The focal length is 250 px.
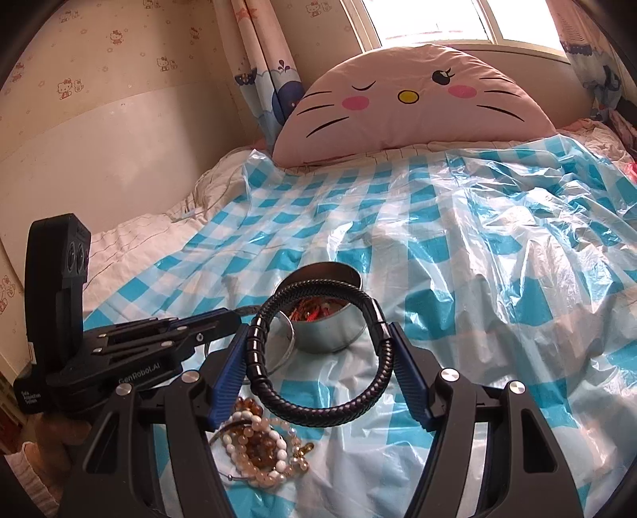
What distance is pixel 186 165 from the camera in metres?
0.894

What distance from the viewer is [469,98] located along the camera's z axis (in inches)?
21.55

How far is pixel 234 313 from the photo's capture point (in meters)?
0.176

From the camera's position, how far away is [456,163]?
0.561 meters

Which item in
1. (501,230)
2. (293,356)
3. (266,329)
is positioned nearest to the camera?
(266,329)

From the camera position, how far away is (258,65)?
75.2 cm

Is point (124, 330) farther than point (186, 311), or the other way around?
point (186, 311)

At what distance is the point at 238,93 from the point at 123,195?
88.2 cm

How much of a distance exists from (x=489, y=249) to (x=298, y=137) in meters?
0.830

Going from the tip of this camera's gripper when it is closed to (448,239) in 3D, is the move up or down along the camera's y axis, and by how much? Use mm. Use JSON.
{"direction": "up", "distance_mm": 73}

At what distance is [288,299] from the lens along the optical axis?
0.131m

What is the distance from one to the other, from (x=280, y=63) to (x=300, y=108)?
28.9 cm

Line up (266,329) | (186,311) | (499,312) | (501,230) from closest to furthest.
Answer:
1. (266,329)
2. (499,312)
3. (501,230)
4. (186,311)

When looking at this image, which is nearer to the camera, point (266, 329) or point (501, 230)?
point (266, 329)

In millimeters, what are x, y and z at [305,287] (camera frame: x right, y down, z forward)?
(-8, 11, 136)

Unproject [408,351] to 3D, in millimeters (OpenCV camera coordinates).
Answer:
(35, 33, 88)

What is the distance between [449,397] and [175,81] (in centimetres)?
137.3

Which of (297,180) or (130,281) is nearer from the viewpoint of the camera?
(130,281)

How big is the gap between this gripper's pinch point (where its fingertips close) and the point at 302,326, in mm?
98

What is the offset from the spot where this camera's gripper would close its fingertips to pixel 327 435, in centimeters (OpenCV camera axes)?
(0.5, 9.2, 2.6)

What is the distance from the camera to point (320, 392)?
0.642 feet

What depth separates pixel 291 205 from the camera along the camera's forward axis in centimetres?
68.1

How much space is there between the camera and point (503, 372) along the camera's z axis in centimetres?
14.6

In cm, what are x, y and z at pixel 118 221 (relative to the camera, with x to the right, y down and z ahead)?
(-71.4, -16.3, 63.7)

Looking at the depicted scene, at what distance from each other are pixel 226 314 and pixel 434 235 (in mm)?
286

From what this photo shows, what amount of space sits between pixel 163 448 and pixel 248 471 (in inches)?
3.36

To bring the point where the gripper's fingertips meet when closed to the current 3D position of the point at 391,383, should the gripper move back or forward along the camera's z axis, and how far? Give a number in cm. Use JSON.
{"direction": "forward", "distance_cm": 5.4}
